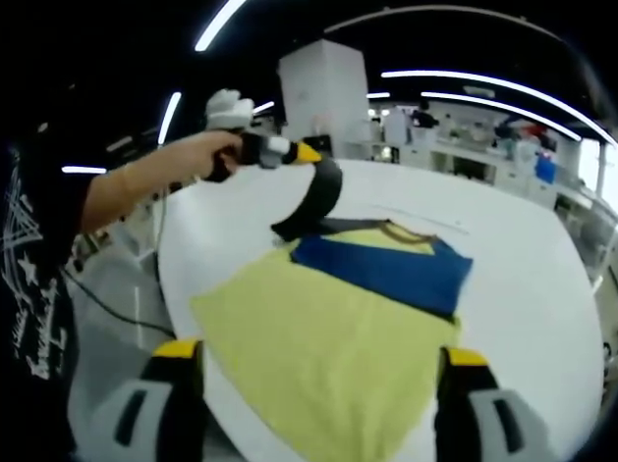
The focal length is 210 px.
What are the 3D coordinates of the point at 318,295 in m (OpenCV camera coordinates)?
(0.014, 0.096, 0.294)

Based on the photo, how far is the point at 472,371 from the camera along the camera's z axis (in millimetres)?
54

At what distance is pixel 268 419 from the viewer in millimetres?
139

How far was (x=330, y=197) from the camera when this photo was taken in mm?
346

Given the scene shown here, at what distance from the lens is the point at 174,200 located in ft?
3.756

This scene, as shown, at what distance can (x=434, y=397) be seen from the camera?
127 mm

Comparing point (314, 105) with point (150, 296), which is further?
point (314, 105)

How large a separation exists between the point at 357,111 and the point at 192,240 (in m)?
3.205

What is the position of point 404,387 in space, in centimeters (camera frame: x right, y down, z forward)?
(9.7, 15.9, 14.9)

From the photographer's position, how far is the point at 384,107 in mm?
5201

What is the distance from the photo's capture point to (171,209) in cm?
94.0

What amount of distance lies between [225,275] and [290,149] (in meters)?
0.260

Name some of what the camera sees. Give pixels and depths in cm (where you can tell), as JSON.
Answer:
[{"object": "garment", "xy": [328, 339], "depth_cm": 22.4}, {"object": "white desk", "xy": [525, 261]}]

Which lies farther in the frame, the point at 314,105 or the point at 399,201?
the point at 314,105

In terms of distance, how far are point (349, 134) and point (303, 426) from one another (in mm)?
3237

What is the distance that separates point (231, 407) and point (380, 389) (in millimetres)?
163

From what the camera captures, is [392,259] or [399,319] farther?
[392,259]

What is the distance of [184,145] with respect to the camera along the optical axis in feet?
0.691
